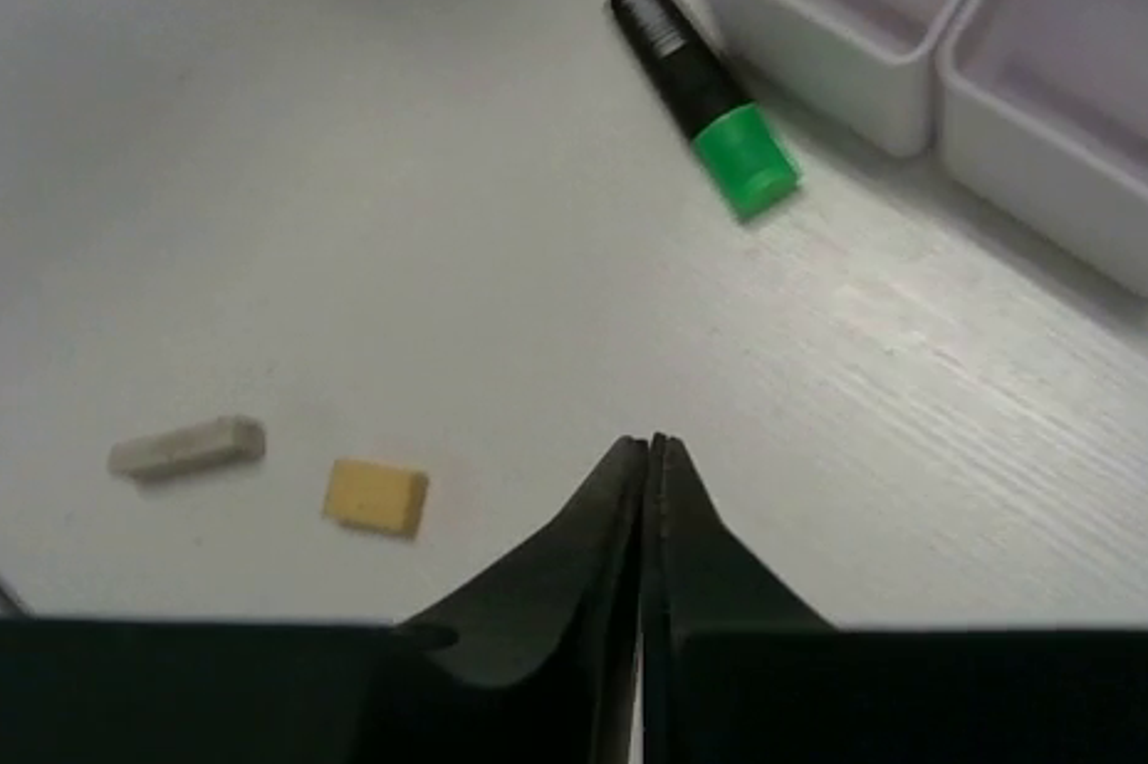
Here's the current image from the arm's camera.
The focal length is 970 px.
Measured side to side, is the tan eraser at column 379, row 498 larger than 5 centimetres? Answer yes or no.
no

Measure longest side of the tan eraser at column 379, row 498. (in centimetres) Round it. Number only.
3

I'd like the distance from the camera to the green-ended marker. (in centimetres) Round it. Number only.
34

